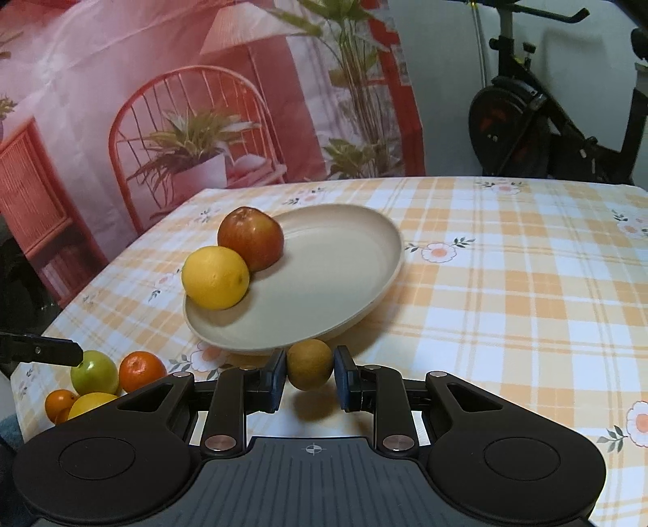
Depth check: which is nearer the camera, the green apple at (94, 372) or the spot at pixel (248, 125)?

the green apple at (94, 372)

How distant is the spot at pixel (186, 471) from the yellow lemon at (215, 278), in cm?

19.8 centimetres

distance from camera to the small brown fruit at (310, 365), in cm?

12.6 centimetres

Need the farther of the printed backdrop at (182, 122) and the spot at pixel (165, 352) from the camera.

the printed backdrop at (182, 122)

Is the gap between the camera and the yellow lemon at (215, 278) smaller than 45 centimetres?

yes

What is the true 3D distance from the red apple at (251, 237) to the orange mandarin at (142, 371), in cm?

14.7 centimetres

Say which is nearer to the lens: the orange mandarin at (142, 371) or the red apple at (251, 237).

the orange mandarin

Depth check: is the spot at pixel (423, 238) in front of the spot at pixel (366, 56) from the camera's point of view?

yes

